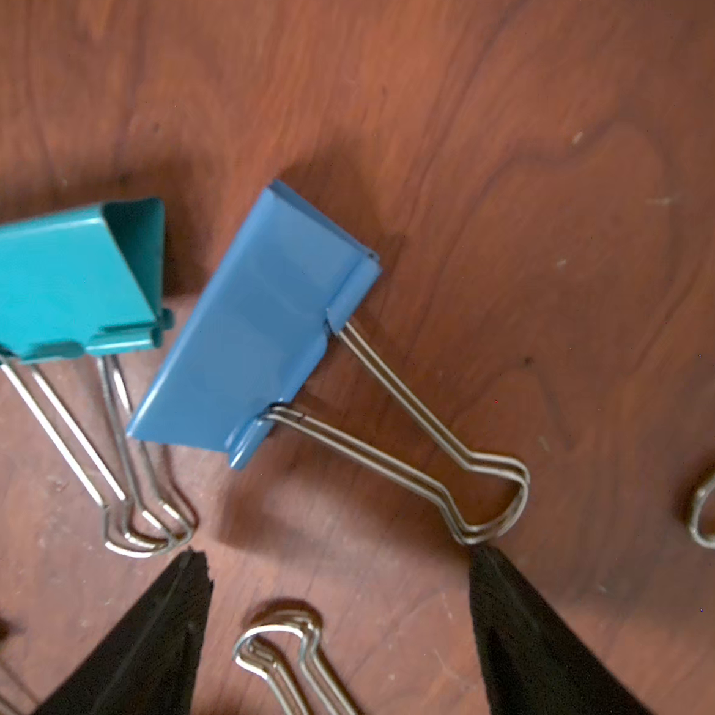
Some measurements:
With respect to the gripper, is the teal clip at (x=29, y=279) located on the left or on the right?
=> left
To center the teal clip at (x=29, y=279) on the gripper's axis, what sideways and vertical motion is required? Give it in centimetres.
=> 6 cm left, 6 cm up
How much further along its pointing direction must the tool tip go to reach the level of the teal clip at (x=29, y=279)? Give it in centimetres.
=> ~1 cm
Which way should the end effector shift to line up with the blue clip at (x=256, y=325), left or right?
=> left
